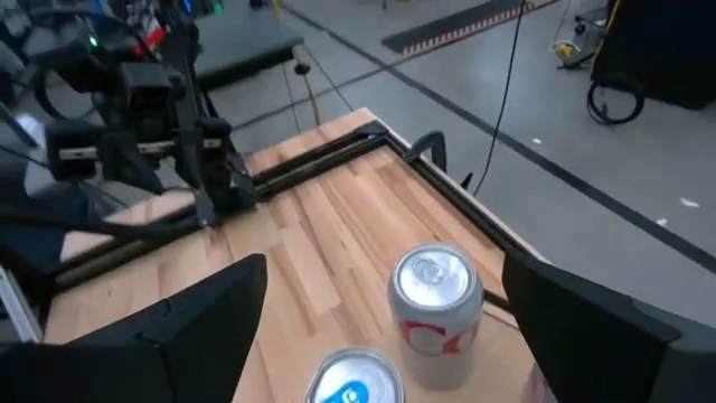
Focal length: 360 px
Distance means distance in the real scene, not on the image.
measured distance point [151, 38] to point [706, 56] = 247.4 cm
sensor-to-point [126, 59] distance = 43.0 cm
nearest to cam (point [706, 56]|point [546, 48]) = Point [706, 56]
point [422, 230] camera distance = 62.0 cm
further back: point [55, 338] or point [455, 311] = Point [55, 338]
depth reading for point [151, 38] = 55.8 cm
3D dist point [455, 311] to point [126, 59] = 45.9 cm
